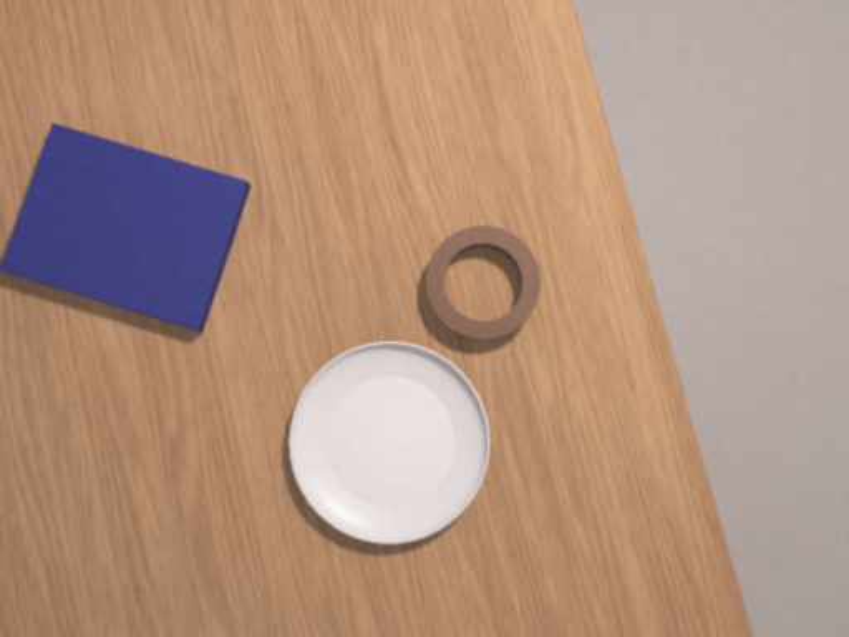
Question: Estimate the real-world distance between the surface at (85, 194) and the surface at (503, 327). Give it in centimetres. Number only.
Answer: 42.6

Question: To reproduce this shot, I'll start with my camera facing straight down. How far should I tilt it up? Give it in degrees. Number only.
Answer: 7

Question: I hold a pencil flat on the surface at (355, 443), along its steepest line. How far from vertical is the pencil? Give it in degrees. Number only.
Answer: 90

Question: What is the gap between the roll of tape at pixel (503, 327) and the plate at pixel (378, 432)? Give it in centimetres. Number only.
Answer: 2.7

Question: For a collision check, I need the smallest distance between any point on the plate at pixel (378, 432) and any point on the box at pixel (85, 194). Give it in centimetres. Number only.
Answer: 11.7

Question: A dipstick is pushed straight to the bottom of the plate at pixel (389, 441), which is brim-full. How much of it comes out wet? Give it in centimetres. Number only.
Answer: 1.8

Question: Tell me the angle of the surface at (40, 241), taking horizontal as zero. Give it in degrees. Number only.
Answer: 0

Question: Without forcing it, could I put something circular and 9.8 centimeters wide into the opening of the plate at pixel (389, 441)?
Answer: Yes.

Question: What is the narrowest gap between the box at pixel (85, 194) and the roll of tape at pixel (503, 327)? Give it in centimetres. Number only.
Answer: 19.3

